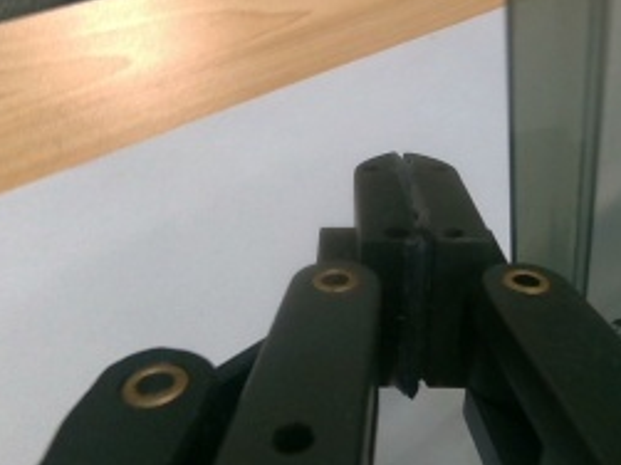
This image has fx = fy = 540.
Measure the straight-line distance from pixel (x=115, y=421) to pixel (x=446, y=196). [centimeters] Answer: That's roughly 7.0cm.
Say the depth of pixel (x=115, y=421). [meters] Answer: 0.060m.
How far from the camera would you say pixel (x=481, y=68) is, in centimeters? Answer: 22.1cm, roughly.
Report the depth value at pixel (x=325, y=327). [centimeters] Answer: Estimated at 7.0cm.
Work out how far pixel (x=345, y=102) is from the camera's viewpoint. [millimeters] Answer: I'd estimate 204mm.
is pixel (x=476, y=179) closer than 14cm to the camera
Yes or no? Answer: no
